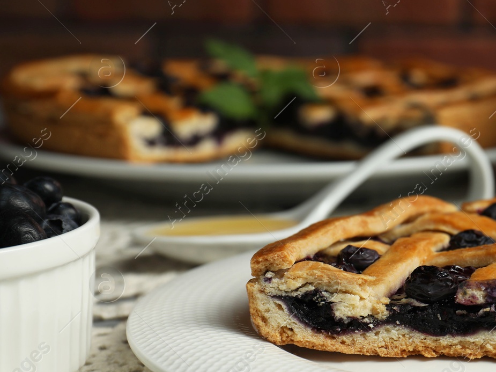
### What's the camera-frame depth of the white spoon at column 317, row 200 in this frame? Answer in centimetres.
Roughly 43.3cm.

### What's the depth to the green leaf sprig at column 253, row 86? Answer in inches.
I'd estimate 23.2in.

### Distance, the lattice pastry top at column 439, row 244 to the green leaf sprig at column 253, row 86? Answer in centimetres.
I'd say 26.4cm.

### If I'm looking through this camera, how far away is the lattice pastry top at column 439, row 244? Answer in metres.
Somewhere near 0.345m.

